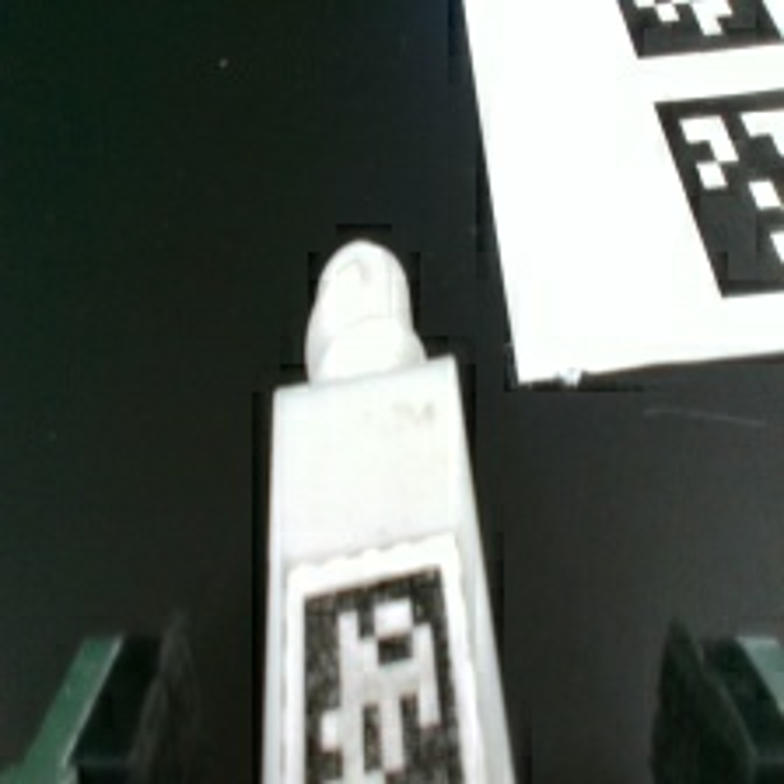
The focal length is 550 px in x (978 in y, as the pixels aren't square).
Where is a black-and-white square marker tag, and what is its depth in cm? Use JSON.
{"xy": [379, 670], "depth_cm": 7.2}
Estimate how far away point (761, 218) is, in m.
0.148
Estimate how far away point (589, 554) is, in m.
0.112
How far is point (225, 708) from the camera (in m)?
0.103
